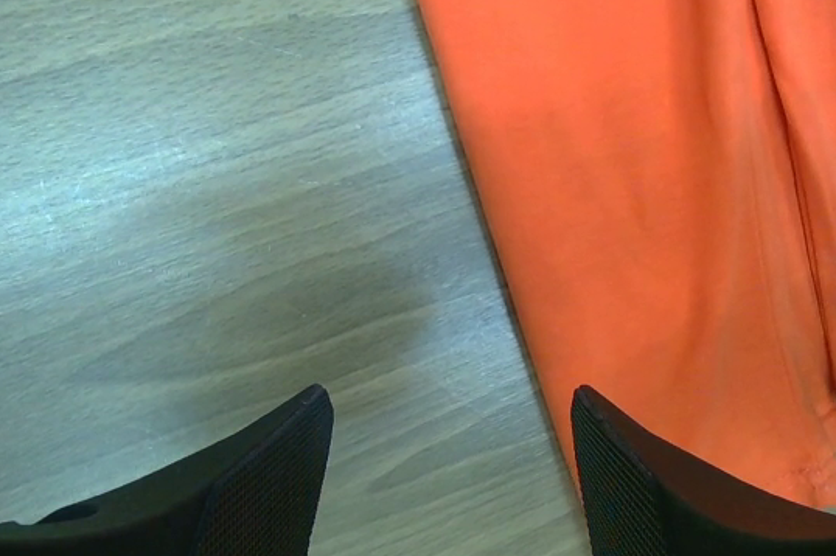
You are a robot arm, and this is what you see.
gap fingertips the cloth at x=712, y=132 = 14.5 centimeters.
